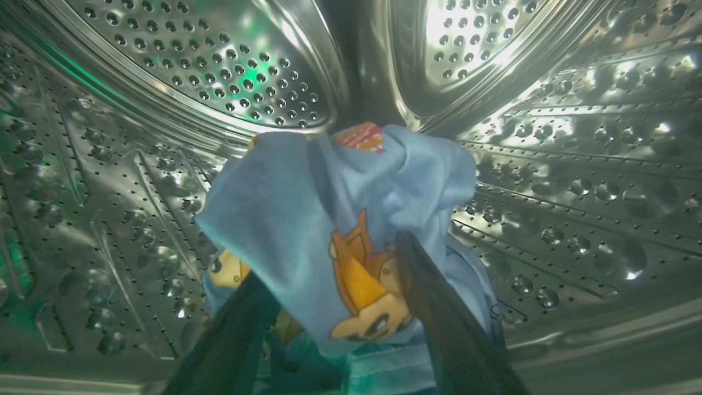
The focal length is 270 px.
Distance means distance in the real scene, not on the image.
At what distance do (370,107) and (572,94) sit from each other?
167mm

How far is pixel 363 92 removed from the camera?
0.248 meters

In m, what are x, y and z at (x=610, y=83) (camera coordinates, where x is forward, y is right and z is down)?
(0.192, 0.195, -0.079)

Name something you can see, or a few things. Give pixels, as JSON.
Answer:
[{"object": "blue orange-printed garment", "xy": [306, 208]}, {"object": "perforated steel drum", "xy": [549, 164]}]

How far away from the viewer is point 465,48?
0.232m

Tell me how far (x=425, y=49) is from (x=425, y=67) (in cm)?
1.6

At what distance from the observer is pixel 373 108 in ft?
0.848

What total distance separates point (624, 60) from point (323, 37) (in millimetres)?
223

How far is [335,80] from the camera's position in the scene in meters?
0.233

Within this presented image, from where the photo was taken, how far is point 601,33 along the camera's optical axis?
197 millimetres

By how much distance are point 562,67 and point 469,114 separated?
0.268 feet

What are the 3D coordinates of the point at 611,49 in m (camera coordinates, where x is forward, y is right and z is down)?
(0.194, 0.200, -0.106)

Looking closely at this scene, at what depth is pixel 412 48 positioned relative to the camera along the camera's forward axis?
221 mm

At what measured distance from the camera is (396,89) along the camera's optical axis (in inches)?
9.64

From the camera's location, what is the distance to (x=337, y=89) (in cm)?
24.0
